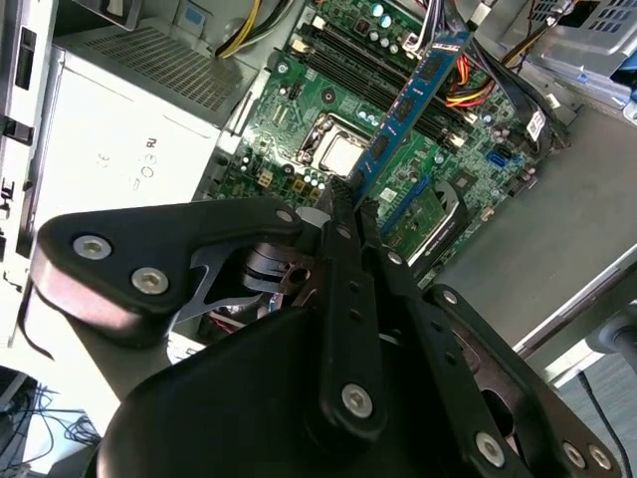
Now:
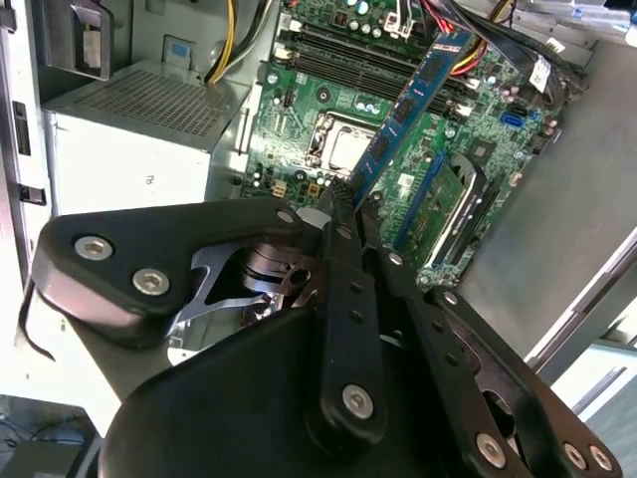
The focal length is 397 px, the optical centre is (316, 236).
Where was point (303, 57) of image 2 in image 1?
[317, 54]
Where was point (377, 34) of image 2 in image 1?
[394, 50]
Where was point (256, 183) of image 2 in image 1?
[243, 168]
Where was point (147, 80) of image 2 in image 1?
[159, 39]
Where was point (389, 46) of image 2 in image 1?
[402, 64]
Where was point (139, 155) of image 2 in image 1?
[146, 116]
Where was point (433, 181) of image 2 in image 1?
[414, 201]
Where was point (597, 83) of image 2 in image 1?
[577, 143]
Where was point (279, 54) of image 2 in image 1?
[296, 46]
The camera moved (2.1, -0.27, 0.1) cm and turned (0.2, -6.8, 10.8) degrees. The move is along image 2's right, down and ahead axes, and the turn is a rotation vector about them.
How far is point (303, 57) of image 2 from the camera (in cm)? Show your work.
In image 1: (317, 54)
Lens distortion: small
Corrected for the turn = (317, 54) rotated by (-0.2, 6.8, -10.8) degrees = (330, 54)
Shift in x = 330 - 303 = 27 px
Pixels from centre = 330 - 316 = 14 px
Depth = (focal length * move right - pixels from centre * move ahead) / shift = (397 * 2.1 - 14 * 0.1) / 27 = (833.7 - 1.4) / 27 = 832.3 / 27 = 30.8 cm
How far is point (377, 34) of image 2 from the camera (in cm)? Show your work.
In image 1: (394, 50)
Lens distortion: small
Corrected for the turn = (394, 50) rotated by (-0.2, 6.8, -10.8) degrees = (406, 31)
Shift in x = 406 - 377 = 29 px
Pixels from centre = 406 - 316 = 90 px
Depth = (focal length * move right - pixels from centre * move ahead) / shift = (397 * 2.1 - 90 * 0.1) / 29 = (833.7 - 9) / 29 = 824.7 / 29 = 28.4 cm
